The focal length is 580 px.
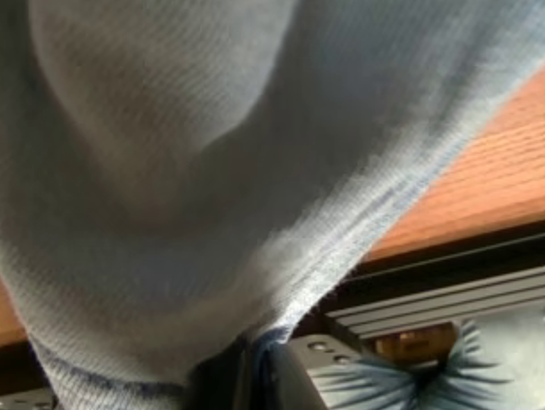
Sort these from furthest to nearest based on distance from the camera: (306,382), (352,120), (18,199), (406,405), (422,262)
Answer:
(406,405), (422,262), (352,120), (18,199), (306,382)

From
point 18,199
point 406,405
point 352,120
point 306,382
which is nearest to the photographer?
point 306,382

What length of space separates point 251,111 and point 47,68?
0.138ft

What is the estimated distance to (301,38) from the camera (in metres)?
0.122

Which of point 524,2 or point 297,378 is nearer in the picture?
point 297,378

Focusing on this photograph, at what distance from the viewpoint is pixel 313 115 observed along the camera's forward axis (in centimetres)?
12.8

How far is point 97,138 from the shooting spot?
0.113 metres

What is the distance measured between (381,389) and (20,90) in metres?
1.067

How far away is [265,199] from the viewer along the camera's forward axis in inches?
4.92

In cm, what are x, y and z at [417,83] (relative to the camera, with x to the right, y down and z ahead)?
(3.3, -2.8, 13.2)

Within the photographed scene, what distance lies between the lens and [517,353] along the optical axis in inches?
36.10

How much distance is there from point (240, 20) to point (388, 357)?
42.56 inches

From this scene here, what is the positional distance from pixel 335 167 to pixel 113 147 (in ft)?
0.160

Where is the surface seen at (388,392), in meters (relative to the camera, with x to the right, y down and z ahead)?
(0.209, 0.337, 1.082)

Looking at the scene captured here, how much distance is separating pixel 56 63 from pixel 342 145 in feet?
0.206

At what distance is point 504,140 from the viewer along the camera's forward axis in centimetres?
18.4

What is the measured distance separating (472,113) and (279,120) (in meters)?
0.052

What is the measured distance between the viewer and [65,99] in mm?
109

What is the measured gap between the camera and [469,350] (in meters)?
0.970

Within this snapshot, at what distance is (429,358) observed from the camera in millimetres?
1114

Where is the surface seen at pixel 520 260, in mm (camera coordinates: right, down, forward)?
(104, 23, 248)

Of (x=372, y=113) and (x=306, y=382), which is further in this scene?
(x=372, y=113)
